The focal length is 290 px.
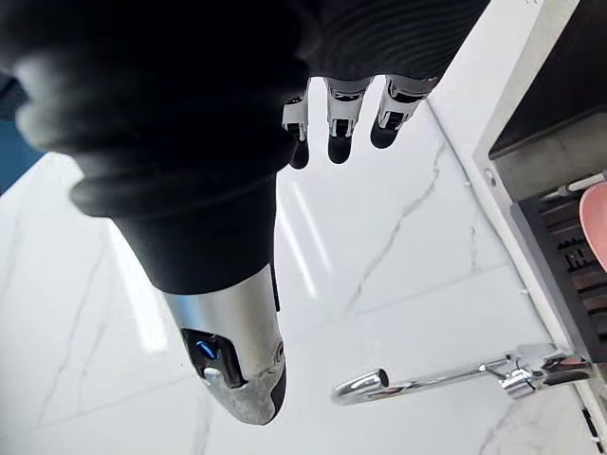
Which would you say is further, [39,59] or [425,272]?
[425,272]

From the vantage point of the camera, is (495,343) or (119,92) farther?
(495,343)

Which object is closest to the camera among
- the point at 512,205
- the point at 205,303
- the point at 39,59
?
the point at 39,59

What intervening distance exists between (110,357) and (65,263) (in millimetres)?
352

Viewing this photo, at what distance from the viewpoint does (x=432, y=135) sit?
1.751 ft

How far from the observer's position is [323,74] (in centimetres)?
8.9

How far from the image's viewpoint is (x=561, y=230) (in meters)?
0.325

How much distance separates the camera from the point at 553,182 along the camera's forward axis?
0.318 metres

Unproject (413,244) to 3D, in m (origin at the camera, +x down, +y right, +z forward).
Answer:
(0.011, 0.228, 0.551)

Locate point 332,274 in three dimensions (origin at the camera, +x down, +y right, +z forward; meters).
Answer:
(0.077, 0.080, 0.608)

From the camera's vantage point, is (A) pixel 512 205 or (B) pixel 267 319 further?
(A) pixel 512 205

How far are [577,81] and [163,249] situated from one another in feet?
1.197

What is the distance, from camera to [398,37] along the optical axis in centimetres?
7.3

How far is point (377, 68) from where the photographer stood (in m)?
0.086

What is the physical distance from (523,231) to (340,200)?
32.5 cm

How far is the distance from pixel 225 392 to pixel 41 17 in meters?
0.088

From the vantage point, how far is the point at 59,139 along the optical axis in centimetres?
4.7

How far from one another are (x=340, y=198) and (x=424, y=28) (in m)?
0.539

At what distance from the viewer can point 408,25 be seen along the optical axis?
0.070 m

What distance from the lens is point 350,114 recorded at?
155mm

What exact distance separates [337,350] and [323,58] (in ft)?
1.956

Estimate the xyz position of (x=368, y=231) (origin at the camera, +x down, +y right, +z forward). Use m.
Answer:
(-0.014, 0.150, 0.582)

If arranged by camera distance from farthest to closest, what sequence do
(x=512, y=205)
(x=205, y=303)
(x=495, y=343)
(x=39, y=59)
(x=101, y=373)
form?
(x=101, y=373)
(x=495, y=343)
(x=512, y=205)
(x=205, y=303)
(x=39, y=59)
